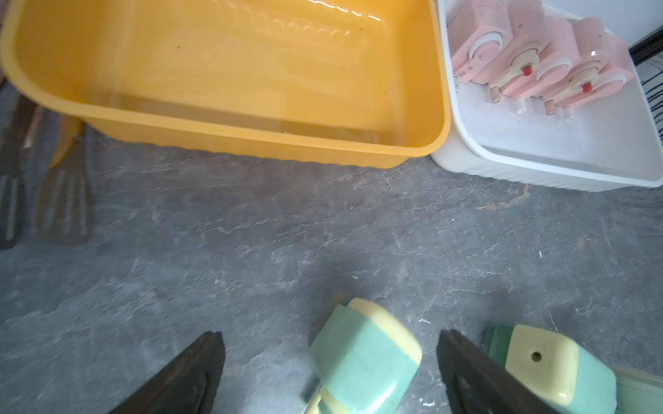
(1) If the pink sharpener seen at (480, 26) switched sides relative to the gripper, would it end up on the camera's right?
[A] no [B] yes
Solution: A
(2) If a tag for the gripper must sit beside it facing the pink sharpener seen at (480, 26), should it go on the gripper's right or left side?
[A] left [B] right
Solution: B
